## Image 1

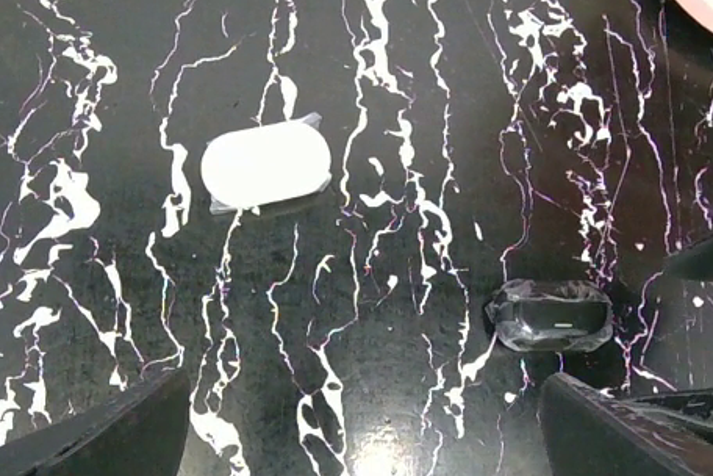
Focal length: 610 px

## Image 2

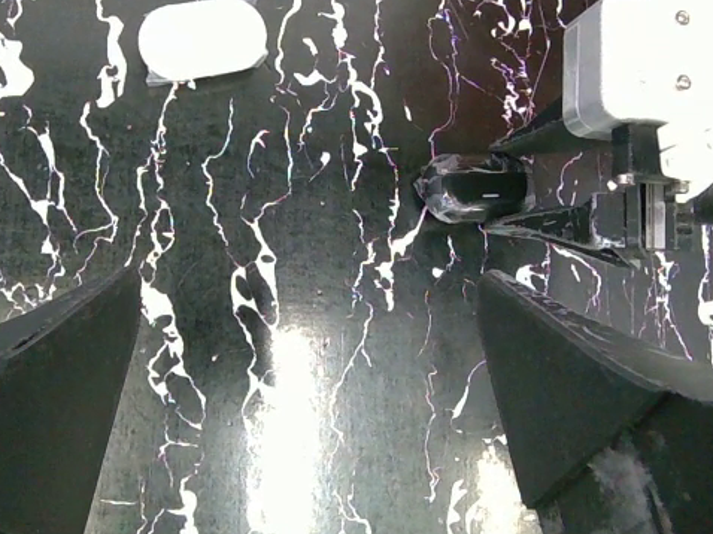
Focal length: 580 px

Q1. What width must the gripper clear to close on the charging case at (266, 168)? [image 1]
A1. The charging case at (266, 168) is roughly 5 centimeters across.

